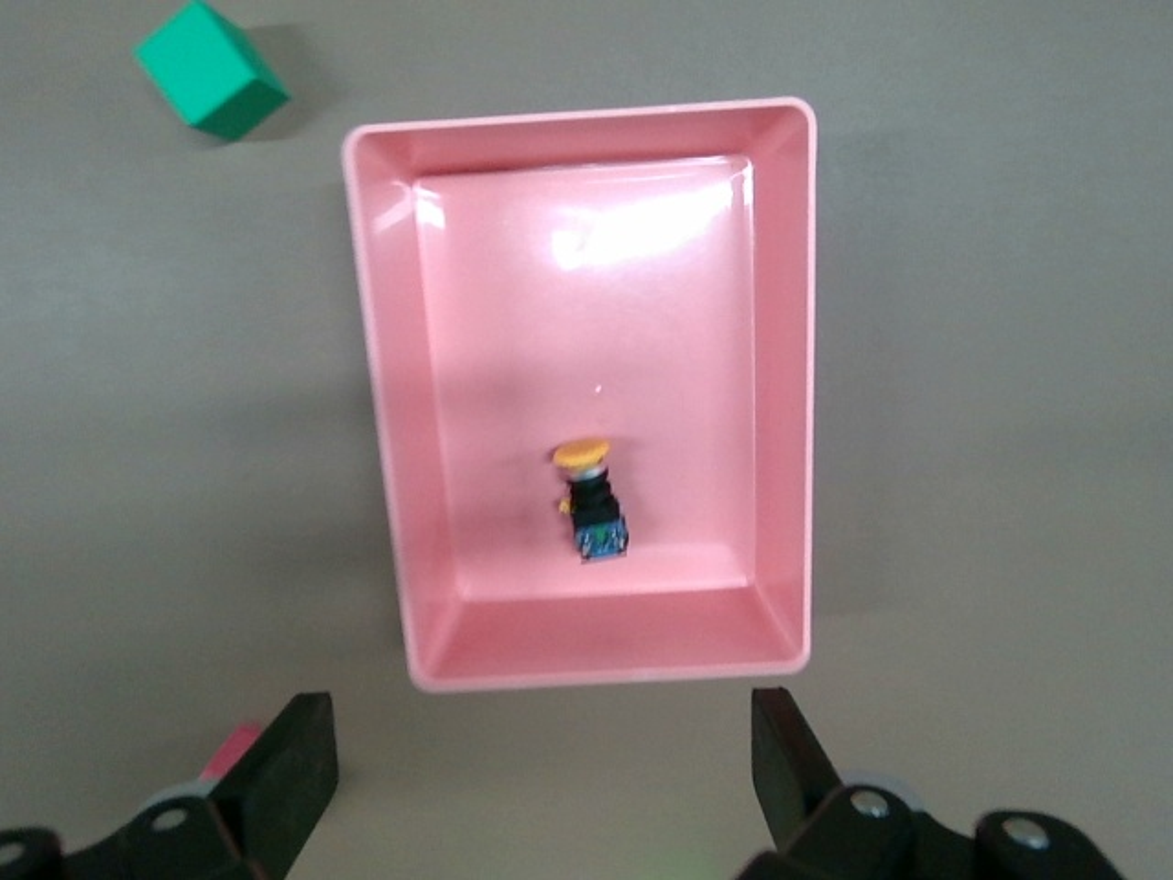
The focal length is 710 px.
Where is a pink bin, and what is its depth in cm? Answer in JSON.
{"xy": [576, 274], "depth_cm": 46.6}
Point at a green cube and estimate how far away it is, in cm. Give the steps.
Position in the image: (202, 59)
Edges: (172, 103), (250, 42)
Apparent size = √((250 - 172)² + (103 - 42)²) = 99 px
Physical size ≈ 5.7 cm
Distance from the camera = focal length · physical size / apparent size = 710 · 5.7 / 99 = 40.9 cm
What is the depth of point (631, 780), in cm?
56.1
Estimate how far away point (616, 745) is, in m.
0.553
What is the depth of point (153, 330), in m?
0.475
